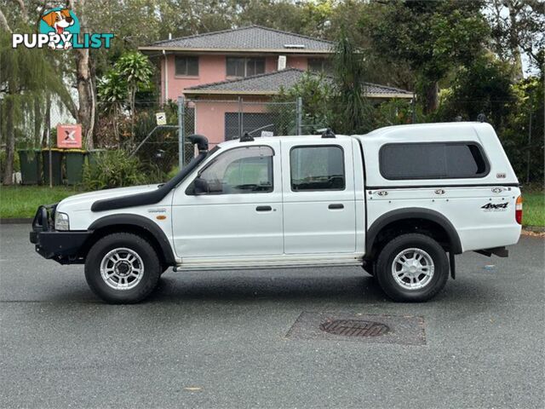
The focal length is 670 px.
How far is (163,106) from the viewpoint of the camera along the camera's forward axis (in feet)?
91.9

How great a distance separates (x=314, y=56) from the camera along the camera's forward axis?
35.2m

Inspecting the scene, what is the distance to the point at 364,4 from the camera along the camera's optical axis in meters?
36.8

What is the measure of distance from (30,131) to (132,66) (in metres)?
9.84

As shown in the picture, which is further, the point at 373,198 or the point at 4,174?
the point at 4,174

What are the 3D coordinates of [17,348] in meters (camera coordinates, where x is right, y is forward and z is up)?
(-2.27, 5.95, -1.28)

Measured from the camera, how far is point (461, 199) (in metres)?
7.50

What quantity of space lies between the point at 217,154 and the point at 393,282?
245 cm

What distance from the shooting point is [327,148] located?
7.59 metres

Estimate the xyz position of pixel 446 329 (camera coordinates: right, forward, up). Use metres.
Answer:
(1.69, 6.51, -1.21)

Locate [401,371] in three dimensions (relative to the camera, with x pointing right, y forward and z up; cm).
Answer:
(102, 529, -132)

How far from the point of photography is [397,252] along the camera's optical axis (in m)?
7.51

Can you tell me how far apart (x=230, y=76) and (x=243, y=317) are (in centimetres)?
3024

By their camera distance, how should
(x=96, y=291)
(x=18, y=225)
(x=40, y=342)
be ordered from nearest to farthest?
(x=40, y=342) → (x=96, y=291) → (x=18, y=225)

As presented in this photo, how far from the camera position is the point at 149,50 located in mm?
35094

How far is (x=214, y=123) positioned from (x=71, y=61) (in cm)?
898

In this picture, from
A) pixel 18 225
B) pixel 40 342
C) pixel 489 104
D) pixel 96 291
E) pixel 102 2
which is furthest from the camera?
pixel 102 2

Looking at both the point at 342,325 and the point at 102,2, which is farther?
the point at 102,2

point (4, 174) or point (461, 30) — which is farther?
point (4, 174)

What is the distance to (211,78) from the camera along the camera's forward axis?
36250mm

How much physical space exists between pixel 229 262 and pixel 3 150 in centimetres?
1624

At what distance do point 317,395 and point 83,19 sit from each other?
24266 millimetres

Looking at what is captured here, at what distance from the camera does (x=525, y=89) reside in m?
19.8
